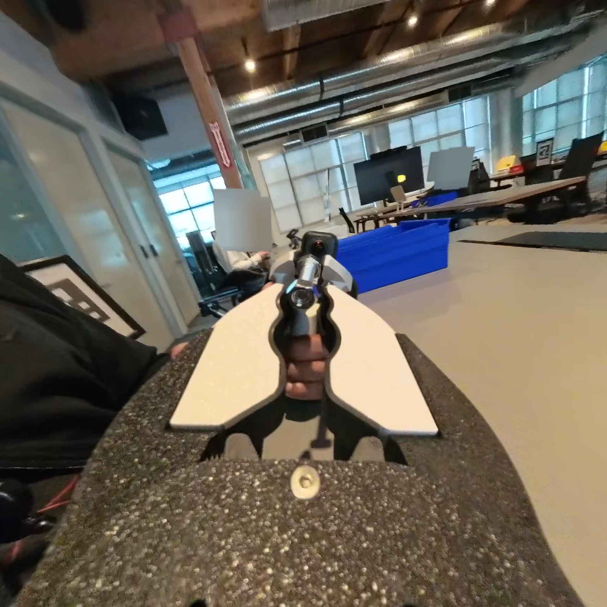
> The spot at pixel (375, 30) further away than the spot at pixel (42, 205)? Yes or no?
Yes
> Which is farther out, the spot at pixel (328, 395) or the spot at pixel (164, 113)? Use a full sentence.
Between the spot at pixel (328, 395) and the spot at pixel (164, 113), the more distant from the lens is the spot at pixel (164, 113).
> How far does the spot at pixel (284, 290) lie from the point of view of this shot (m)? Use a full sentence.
Measured from the camera, the spot at pixel (284, 290) is 0.12 meters away.
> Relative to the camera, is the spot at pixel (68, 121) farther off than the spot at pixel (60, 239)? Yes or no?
Yes
